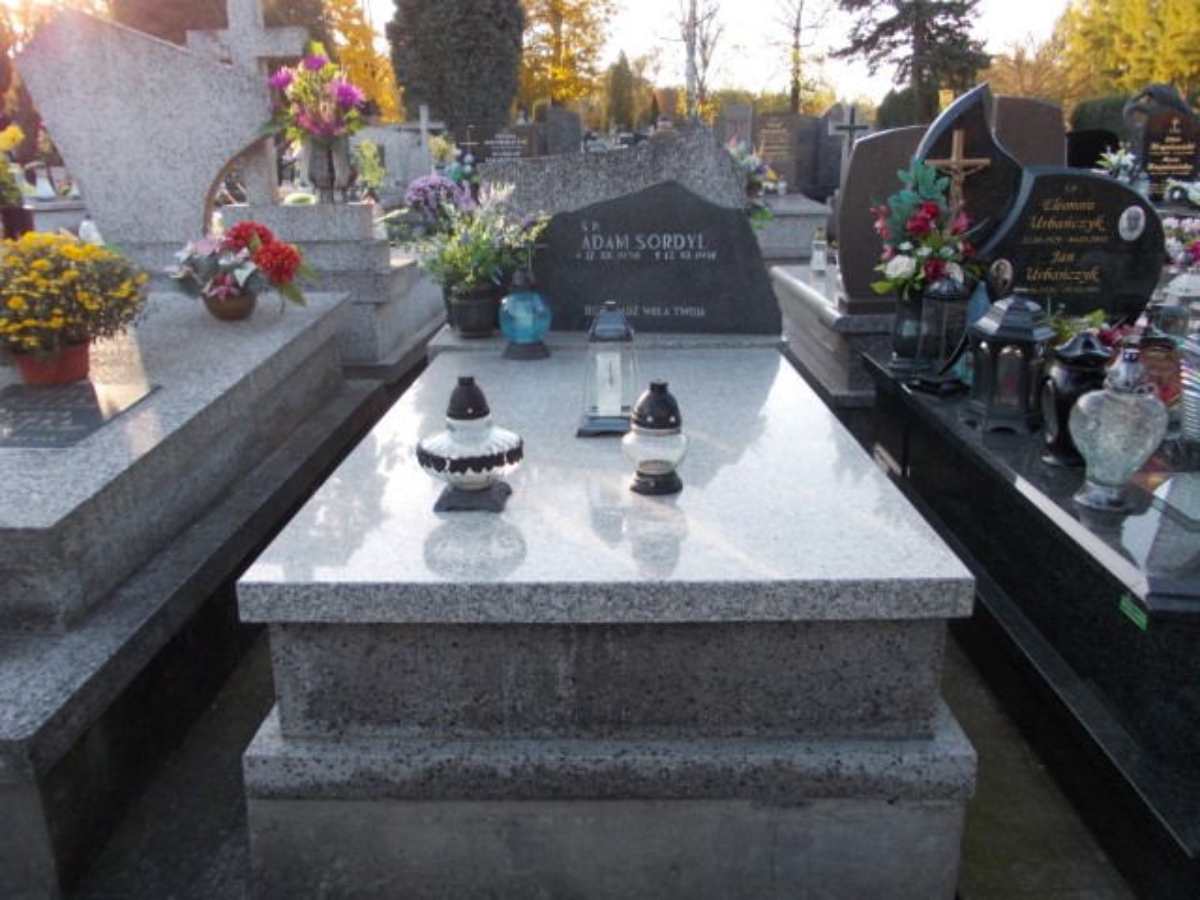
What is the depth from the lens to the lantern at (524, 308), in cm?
272.3
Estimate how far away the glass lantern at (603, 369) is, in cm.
208.3
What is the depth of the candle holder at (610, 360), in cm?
208.3
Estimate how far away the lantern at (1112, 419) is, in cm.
176.5
